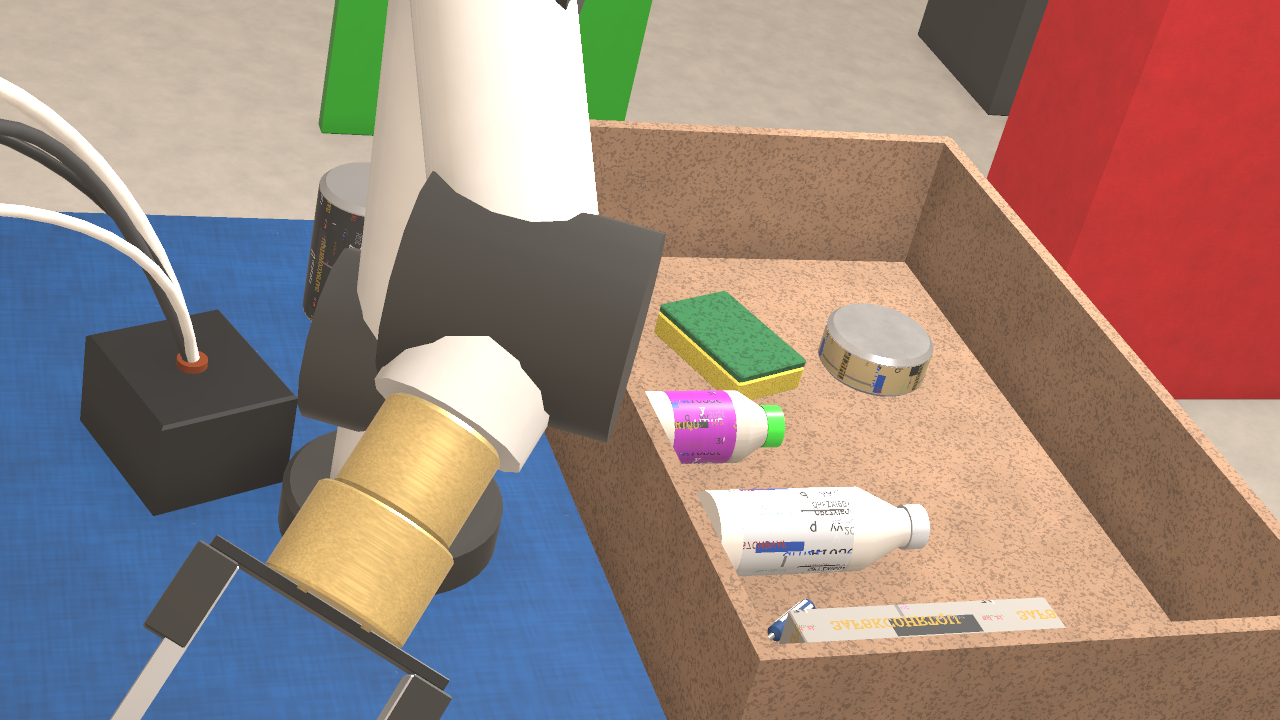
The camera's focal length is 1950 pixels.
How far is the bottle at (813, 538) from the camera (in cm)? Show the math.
Actual size ~ 5.4 cm
Endpoints: (812, 488), (815, 572)
Size in pixels = sqrt((815 - 812)**2 + (572 - 488)**2) = 84 px
Depth = focal length * actual size / size in pixels = 1950 * 5.4 / 84 = 125.4 cm
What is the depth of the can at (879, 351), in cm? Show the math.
Actual size ~ 8.3 cm
Endpoints: (823, 332), (927, 367)
Size in pixels = sqrt((927 - 823)**2 + (367 - 332)**2) = 110 px
Depth = focal length * actual size / size in pixels = 1950 * 8.3 / 110 = 147.1 cm
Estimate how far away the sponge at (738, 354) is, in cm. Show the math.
Actual size ~ 10.9 cm
Endpoints: (675, 301), (781, 391)
Size in pixels = sqrt((781 - 675)**2 + (391 - 301)**2) = 139 px
Depth = focal length * actual size / size in pixels = 1950 * 10.9 / 139 = 152.9 cm
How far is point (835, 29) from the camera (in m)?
4.607
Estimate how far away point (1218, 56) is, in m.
3.062
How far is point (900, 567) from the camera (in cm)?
131.4
